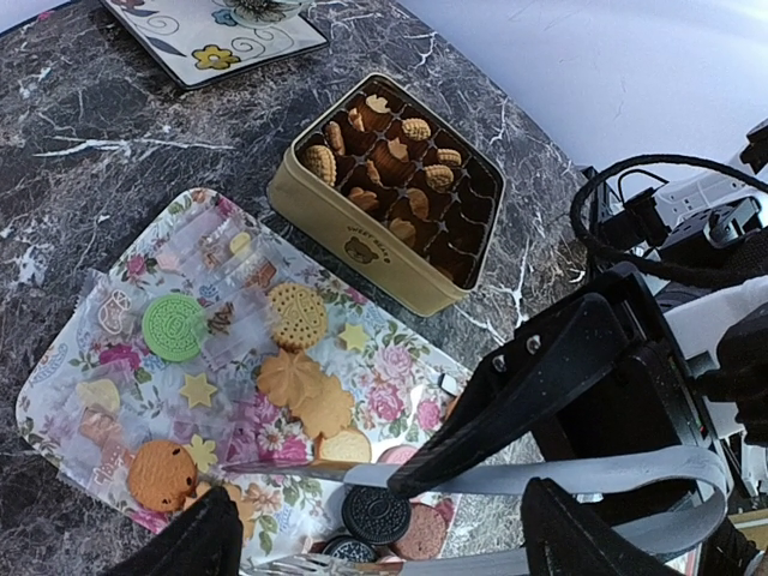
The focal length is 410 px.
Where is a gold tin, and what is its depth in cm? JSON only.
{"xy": [427, 273], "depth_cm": 30.9}
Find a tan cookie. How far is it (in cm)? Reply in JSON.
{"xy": [163, 471], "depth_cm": 20.1}
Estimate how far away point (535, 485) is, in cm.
8.6
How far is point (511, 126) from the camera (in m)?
0.611
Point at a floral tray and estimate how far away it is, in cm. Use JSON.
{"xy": [196, 39], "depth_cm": 33.7}
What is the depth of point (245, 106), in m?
0.347
